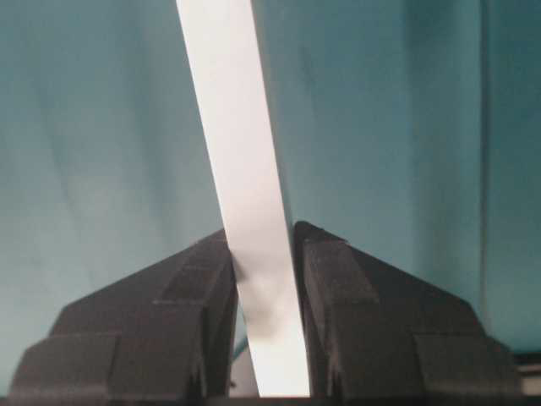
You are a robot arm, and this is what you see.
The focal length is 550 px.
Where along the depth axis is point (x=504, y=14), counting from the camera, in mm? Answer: 365 millimeters.
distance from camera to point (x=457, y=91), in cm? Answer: 38.8 centimeters.
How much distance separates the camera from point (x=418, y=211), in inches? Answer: 16.9 inches.
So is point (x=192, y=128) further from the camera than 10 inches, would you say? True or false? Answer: True.
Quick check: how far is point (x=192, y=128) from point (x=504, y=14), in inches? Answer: 9.0 inches.
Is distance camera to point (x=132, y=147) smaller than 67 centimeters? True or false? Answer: True.
